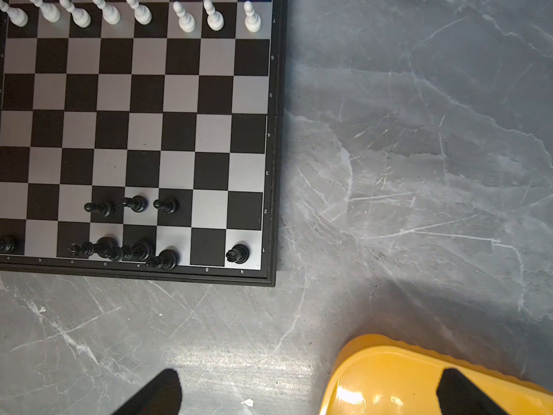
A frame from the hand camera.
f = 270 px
Input: If you pull the white pawn at column 186, row 20 toward the centre of the photo, on which side of it are you, right or left?
Output: right
Input: If the image were displayed upside down on a monitor, which of the white pawn at column 186, row 20 or the black pawn at column 168, row 205 would a viewer see further down the screen?
Output: the white pawn
